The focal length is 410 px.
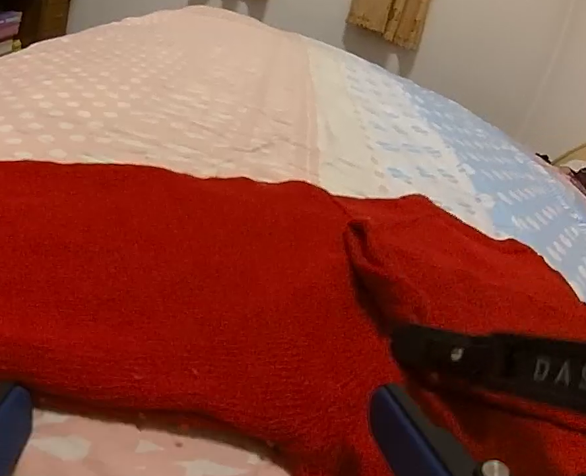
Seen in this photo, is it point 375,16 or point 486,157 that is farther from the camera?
point 375,16

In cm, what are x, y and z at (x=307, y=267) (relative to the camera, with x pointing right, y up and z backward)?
(0.7, -1.4, -19.9)

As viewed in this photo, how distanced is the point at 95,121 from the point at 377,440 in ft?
0.84

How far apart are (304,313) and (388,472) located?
76mm

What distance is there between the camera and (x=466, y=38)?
2.01 metres

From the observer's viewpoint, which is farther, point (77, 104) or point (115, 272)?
point (77, 104)

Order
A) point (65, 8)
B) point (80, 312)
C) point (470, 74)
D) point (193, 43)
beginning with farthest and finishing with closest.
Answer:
1. point (470, 74)
2. point (65, 8)
3. point (193, 43)
4. point (80, 312)

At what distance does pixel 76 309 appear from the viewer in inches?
4.73

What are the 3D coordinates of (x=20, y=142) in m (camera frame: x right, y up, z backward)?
(-0.155, 0.061, -0.195)

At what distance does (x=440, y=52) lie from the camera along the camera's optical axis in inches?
81.40

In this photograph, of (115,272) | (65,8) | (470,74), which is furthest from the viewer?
(470,74)

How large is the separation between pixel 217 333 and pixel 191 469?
0.05 meters

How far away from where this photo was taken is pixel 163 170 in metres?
0.21

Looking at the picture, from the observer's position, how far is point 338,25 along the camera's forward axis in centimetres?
201.9

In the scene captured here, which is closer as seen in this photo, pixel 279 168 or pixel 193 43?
pixel 279 168

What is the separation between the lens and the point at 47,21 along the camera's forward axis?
1.61 metres

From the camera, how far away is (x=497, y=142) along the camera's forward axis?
1.02 m

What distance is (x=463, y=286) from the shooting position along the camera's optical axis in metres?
0.25

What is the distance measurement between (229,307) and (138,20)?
73.7cm

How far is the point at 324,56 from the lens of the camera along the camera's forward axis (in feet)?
3.01

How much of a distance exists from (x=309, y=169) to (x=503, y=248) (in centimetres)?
20.2

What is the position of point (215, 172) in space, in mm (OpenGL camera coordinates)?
(-47, 41, -249)

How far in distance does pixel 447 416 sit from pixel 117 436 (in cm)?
13.6
